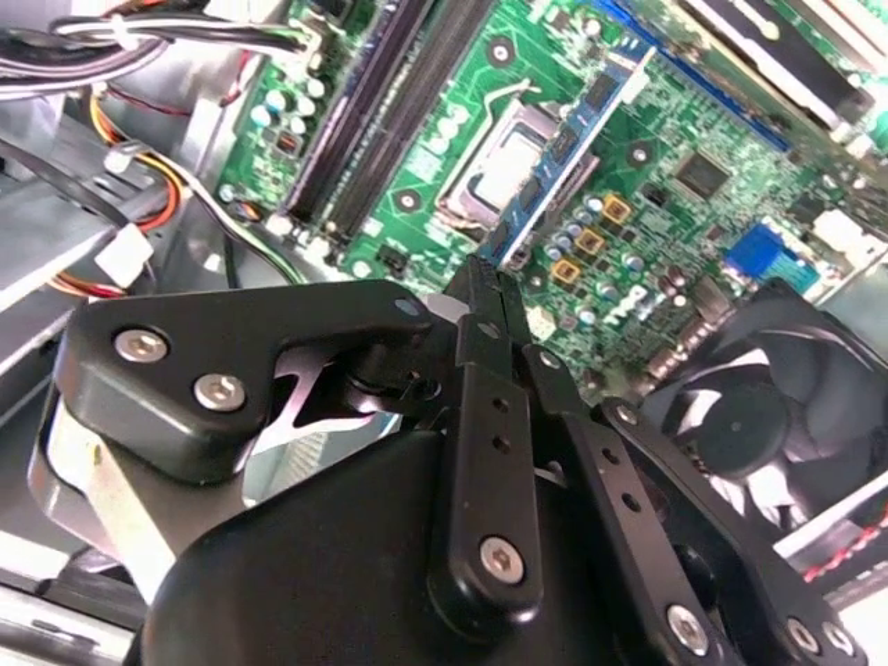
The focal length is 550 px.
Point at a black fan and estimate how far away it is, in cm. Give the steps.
Pixel: (755, 416)
Edges: (720, 477), (861, 341)
Span in the image = √((861 - 720)² + (477 - 341)²) = 196 px
Real span ≈ 6.3 cm
Distance from the camera = focal length · real span / span in the image = 550 · 6.3 / 196 = 17.7 cm
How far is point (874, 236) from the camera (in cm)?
22.1
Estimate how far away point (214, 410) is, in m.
0.072
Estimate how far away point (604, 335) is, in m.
0.291
